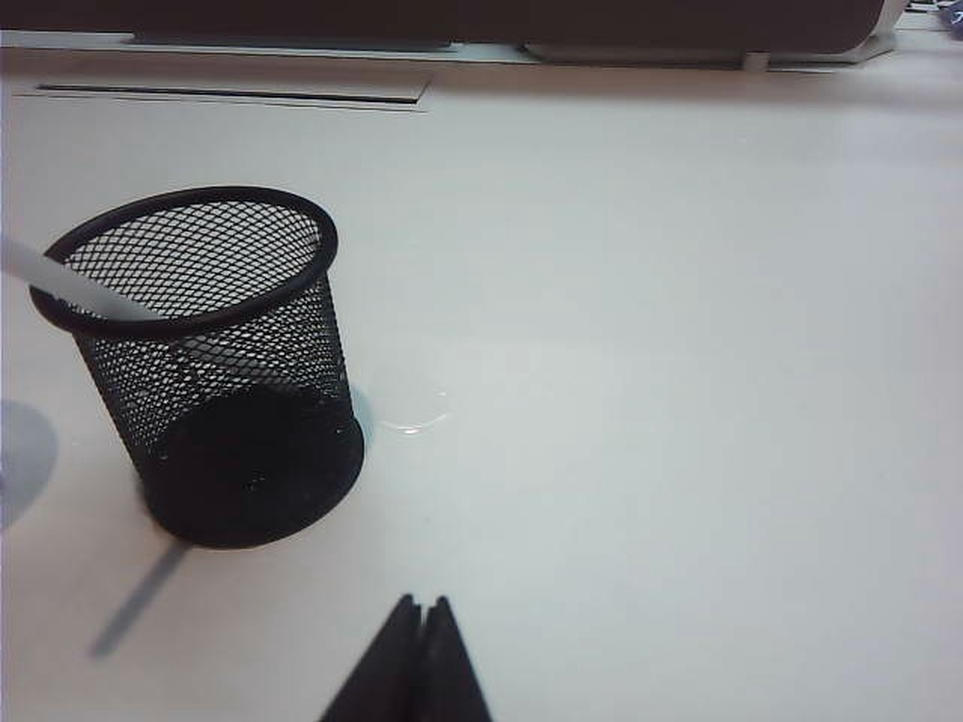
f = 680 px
hmm, the straw... left of my hand or right?
Answer:
left
Before grasping the holder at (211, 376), does the gripper need to go left?
Answer:
yes
Distance the end effector must still advance to draw level with the straw? No need to be exact.
Answer:
9 centimetres
What's the along-axis gap between the gripper tips and the holder? No need to be exact.
Answer:
11 centimetres
